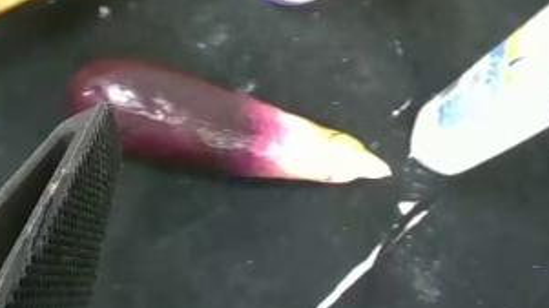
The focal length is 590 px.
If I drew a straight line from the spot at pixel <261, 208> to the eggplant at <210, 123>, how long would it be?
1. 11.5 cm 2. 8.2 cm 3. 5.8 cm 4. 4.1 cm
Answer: 3. 5.8 cm
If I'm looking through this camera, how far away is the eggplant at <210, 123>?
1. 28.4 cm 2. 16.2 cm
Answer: 1. 28.4 cm
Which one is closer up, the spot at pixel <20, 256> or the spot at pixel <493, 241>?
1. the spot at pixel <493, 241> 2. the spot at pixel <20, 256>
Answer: 2. the spot at pixel <20, 256>
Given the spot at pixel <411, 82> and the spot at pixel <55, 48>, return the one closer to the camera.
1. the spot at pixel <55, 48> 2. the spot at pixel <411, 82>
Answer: 1. the spot at pixel <55, 48>
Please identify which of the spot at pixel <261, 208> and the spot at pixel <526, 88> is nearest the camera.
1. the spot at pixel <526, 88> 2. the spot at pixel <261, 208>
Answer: 1. the spot at pixel <526, 88>
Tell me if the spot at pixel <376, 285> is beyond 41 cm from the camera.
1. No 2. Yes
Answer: 1. No
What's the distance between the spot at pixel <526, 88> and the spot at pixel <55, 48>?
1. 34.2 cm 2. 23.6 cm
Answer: 2. 23.6 cm
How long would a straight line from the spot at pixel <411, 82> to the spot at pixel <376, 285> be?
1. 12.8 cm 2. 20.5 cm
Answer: 1. 12.8 cm
